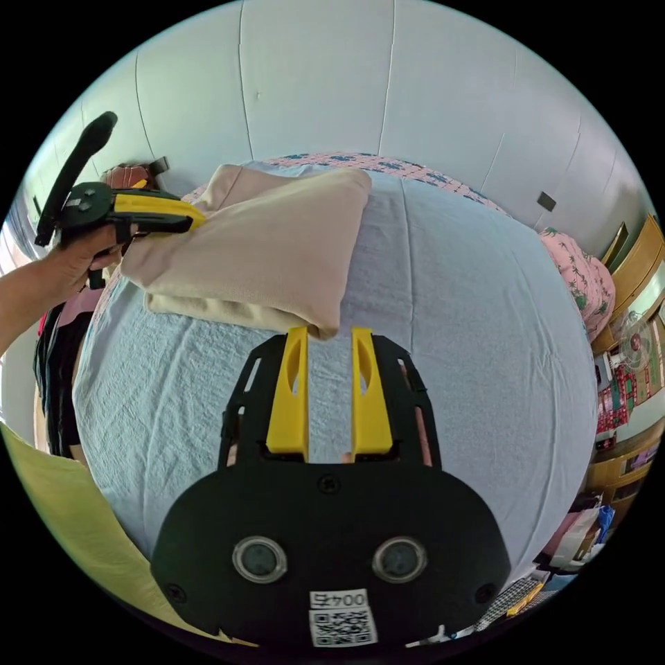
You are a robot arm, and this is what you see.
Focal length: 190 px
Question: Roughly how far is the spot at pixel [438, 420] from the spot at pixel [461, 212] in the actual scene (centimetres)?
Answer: 47.9

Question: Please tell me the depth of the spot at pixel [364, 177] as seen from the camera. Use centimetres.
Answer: 28.3

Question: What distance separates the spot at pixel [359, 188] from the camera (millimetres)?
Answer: 262

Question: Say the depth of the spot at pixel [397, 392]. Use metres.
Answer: 0.077

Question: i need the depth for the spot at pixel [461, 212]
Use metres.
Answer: 0.346

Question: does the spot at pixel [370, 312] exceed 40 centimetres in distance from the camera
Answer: no

